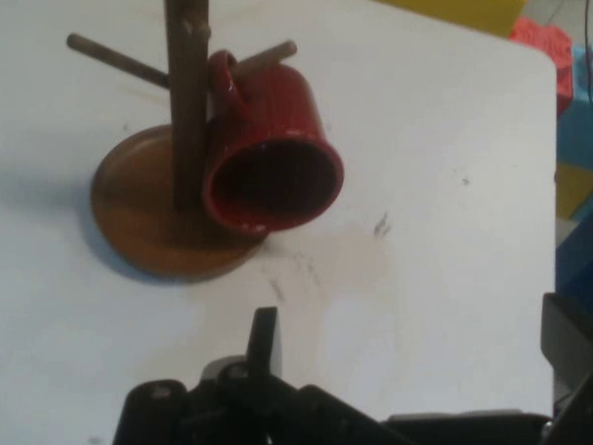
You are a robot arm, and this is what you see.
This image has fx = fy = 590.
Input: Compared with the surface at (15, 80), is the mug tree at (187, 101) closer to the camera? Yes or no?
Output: Yes
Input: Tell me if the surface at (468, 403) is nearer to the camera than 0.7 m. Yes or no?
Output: Yes
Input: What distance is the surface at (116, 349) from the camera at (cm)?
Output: About 41.6 cm
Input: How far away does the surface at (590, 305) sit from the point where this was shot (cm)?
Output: About 94.8 cm
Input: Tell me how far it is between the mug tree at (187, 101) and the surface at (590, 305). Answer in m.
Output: About 0.809 m
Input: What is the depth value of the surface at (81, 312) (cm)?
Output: About 42.7 cm
